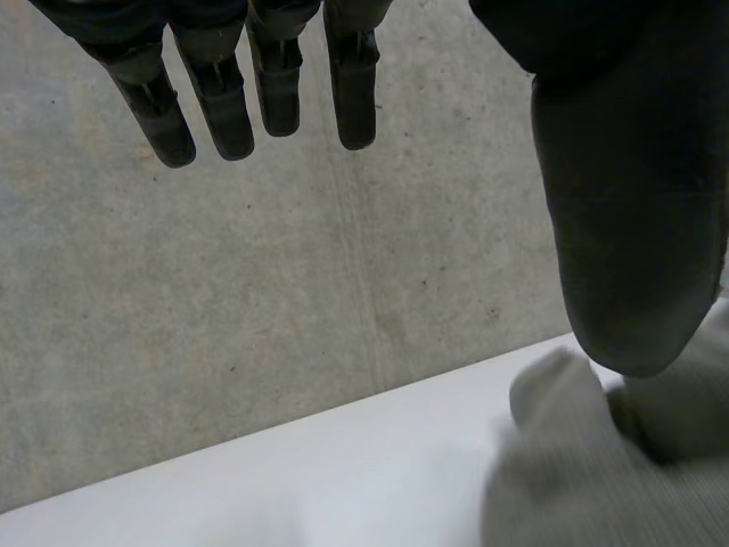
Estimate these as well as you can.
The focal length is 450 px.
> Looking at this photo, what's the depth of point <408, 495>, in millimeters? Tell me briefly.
The camera sees point <408, 495> at a depth of 445 mm.
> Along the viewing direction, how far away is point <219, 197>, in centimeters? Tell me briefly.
Point <219, 197> sits 59.8 cm from the camera.
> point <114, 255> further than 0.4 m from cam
Yes.
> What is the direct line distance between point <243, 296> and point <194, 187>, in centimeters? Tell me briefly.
The 3D distance between point <243, 296> and point <194, 187> comes to 16.0 cm.
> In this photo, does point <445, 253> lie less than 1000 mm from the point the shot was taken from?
Yes.
